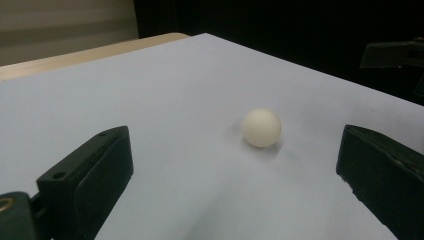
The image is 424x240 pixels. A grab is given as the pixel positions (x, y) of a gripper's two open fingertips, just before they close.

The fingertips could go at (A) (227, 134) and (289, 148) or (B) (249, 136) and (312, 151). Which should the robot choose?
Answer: A

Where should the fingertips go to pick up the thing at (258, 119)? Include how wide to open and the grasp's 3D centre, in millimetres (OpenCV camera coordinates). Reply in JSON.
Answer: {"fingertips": [[231, 133], [283, 138]], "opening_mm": 56, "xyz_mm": [49, 17, 231]}

